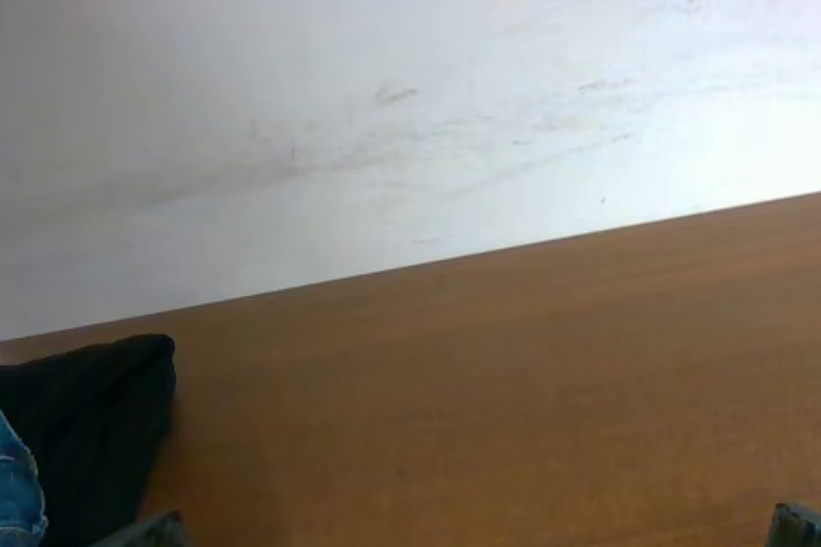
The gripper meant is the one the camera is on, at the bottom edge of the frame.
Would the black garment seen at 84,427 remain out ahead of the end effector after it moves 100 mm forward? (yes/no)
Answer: yes
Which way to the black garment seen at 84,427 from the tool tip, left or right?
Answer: left
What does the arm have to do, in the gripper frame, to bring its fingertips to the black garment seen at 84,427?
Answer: 246 mm left; 141 mm down; 226 mm forward
